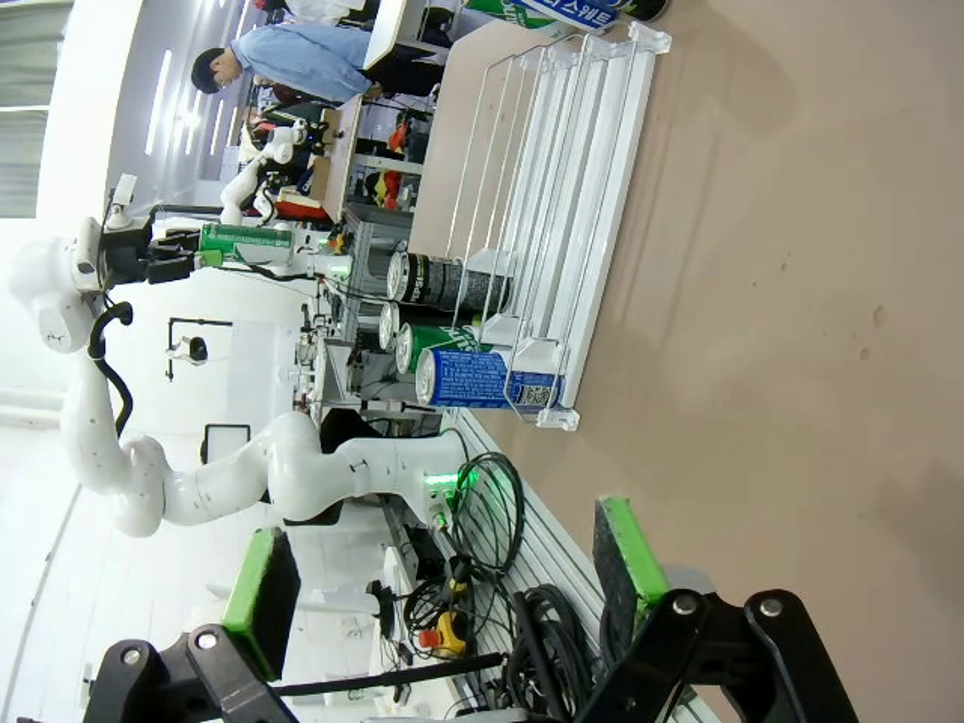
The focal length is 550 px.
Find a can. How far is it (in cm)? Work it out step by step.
Pixel: (449, 377)
Opposite edges: (416, 375), (562, 383)
Size in pixels = √((562 - 416)² + (383 - 375)²) = 146 px
Real size ≈ 13.9 cm
Distance from the camera = focal length × real size / size in pixels = 550 × 13.9 / 146 = 52.4 cm
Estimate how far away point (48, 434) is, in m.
3.400
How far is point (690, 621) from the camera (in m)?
0.091
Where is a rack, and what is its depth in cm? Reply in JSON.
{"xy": [536, 225], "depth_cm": 60.1}
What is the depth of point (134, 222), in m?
0.624
